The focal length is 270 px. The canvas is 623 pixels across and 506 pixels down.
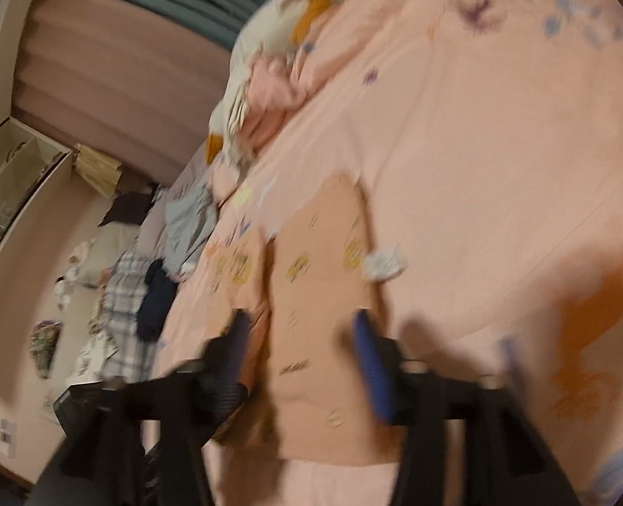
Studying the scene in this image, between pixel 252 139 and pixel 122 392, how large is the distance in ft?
1.86

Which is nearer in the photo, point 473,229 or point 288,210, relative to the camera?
point 473,229

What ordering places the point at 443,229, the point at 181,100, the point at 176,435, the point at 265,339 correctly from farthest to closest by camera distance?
1. the point at 181,100
2. the point at 265,339
3. the point at 443,229
4. the point at 176,435

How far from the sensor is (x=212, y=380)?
7.5 centimetres

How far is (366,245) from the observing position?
19.2cm

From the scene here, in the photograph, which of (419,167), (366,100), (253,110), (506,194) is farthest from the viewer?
(253,110)

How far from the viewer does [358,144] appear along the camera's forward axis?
268mm

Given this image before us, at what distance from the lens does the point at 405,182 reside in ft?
0.63

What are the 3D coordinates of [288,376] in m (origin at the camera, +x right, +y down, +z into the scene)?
(-0.018, 0.099, 0.196)

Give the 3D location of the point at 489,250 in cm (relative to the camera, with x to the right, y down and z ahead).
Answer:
(9.5, -0.1, 11.9)

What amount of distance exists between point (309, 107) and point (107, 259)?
1.33 metres

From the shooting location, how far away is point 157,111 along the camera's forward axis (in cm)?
121.4

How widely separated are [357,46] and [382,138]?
0.31m

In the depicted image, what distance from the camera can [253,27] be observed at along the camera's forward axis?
61.3 centimetres

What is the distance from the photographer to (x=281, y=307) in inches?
9.23

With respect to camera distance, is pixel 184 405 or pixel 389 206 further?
pixel 389 206

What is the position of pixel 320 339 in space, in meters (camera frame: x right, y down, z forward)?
(0.007, 0.062, 0.184)

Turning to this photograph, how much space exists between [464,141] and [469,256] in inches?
3.49

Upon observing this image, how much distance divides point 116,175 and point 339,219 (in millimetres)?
1757

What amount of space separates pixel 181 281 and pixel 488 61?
0.87 m

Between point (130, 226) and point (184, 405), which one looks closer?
point (184, 405)

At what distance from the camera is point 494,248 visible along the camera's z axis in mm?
117

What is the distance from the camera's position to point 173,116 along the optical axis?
1.26 meters
